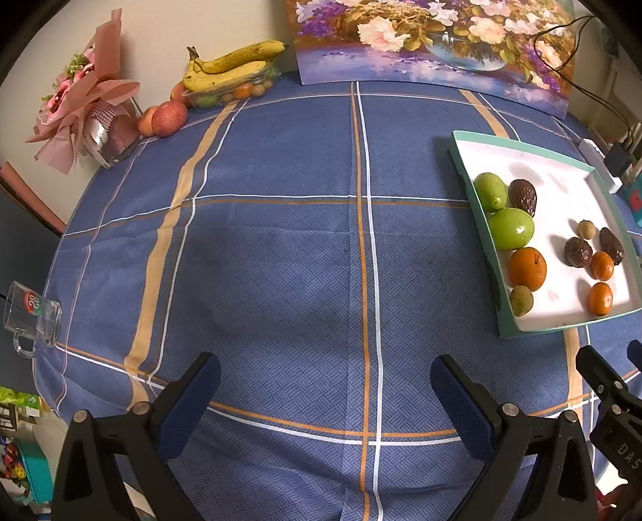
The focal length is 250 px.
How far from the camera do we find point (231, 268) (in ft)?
0.74

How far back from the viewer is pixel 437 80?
34.2cm

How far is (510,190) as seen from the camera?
0.675 feet

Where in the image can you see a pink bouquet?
(85, 110)

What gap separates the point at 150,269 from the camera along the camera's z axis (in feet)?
0.80

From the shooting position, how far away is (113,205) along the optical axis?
325 mm

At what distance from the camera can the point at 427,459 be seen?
0.13 m

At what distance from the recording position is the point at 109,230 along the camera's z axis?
0.29 meters

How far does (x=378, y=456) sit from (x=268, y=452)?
8.2 cm

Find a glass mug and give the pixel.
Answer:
(31, 315)

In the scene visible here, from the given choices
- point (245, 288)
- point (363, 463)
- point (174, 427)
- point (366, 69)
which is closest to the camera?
point (174, 427)

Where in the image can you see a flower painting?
[434, 44]

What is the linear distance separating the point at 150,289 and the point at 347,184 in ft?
0.79

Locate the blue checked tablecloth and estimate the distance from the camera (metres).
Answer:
(277, 258), 0.224 metres

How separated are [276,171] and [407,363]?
0.24m

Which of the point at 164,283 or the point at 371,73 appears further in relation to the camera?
the point at 371,73

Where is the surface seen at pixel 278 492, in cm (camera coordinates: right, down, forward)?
(-3.3, 17.5, 12.9)

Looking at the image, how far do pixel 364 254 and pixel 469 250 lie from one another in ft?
0.33

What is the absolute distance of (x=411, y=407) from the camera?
152 millimetres

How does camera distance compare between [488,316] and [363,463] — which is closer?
[363,463]

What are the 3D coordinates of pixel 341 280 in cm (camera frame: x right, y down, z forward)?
(1.7, 1.6, 20.7)
